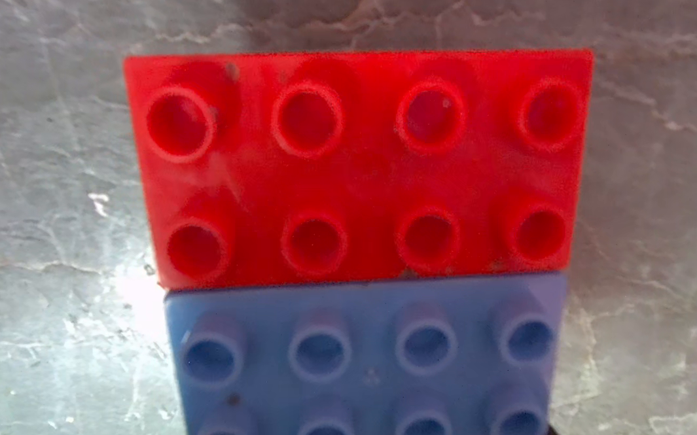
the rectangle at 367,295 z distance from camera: 7 centimetres
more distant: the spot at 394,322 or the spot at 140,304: the spot at 140,304
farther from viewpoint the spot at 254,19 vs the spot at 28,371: the spot at 28,371
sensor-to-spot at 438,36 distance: 9 centimetres
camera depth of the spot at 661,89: 10 centimetres
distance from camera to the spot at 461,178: 6 centimetres
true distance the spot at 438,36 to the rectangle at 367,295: 6 centimetres
